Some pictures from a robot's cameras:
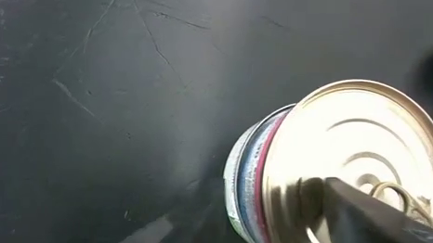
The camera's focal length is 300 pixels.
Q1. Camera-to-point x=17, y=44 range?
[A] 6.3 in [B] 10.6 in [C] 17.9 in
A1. [A]

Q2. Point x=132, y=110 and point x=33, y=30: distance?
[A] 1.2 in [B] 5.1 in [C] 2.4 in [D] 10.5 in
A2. [C]

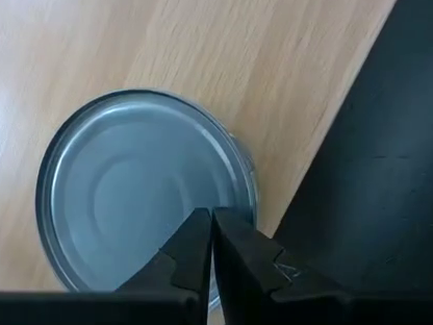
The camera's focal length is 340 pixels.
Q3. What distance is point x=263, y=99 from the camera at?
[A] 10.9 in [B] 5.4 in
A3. [B]

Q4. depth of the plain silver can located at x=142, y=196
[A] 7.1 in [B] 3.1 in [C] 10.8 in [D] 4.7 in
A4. [D]

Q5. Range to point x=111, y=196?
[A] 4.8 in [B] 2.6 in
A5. [A]

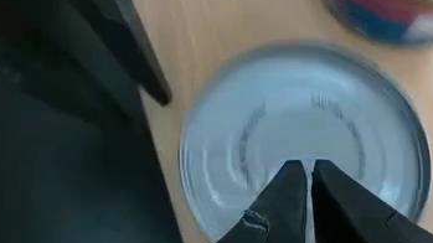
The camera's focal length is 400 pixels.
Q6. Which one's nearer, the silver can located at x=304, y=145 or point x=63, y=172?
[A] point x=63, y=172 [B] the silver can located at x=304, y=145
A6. [B]

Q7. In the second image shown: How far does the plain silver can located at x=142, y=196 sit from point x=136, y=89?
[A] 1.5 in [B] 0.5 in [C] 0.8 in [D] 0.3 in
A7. [A]

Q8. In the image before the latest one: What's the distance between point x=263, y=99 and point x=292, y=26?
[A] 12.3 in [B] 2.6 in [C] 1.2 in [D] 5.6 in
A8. [C]

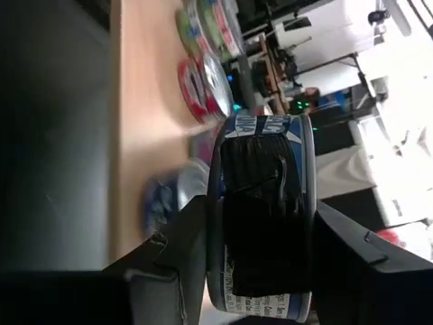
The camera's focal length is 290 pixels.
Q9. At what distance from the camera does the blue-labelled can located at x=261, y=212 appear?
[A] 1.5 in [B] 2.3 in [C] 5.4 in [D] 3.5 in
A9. [D]

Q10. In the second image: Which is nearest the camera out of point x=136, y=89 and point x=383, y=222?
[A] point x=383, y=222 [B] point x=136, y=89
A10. [B]

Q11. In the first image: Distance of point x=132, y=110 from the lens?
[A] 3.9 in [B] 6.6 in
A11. [B]

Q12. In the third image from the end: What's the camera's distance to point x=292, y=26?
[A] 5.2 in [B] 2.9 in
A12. [A]

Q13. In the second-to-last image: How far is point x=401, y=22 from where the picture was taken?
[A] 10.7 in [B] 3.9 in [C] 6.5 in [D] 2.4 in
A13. [C]

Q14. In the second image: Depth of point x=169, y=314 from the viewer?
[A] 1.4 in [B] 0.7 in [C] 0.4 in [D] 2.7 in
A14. [A]

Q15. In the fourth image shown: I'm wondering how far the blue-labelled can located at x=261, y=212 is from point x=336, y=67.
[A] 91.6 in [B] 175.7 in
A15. [B]

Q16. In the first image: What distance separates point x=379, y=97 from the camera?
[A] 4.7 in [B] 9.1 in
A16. [A]

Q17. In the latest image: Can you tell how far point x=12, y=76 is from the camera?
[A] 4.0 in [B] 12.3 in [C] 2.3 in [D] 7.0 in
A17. [B]

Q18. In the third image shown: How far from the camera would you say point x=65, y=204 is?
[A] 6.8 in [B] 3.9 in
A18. [A]

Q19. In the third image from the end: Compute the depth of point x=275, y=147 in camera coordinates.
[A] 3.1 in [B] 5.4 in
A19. [B]

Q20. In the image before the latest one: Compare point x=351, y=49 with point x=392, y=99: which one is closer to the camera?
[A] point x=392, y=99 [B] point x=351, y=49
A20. [A]

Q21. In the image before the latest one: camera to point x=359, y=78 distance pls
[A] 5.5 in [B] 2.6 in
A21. [A]

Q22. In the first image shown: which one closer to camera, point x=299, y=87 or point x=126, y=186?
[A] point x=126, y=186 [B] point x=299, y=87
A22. [A]

